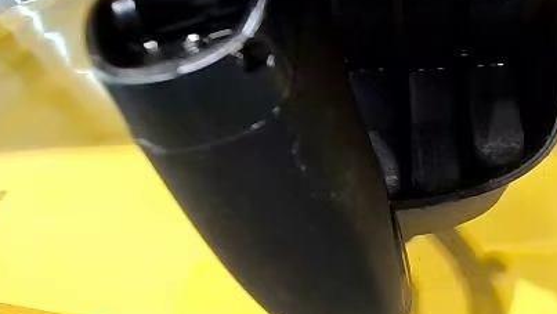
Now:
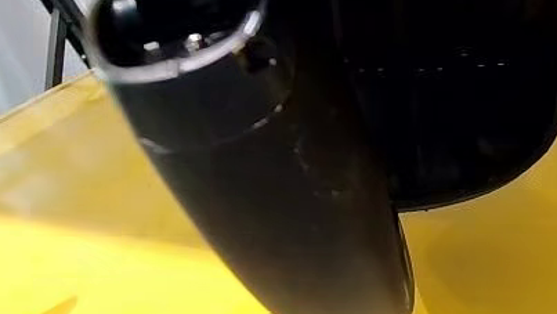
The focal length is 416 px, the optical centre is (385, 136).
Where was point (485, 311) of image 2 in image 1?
hidden
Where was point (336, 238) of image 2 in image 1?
on the gripper
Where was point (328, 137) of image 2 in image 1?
on the gripper
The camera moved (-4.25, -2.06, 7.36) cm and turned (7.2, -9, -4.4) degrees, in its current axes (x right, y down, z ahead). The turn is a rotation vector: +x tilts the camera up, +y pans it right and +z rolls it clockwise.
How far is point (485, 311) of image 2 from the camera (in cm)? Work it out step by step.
Same point in image 1: hidden, so can't triangulate
Depth by eye ~ 12.3 cm
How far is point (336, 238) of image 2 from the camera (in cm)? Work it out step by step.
Same point in image 1: it moves with the camera, so can't triangulate
Depth by eye ~ 6.0 cm
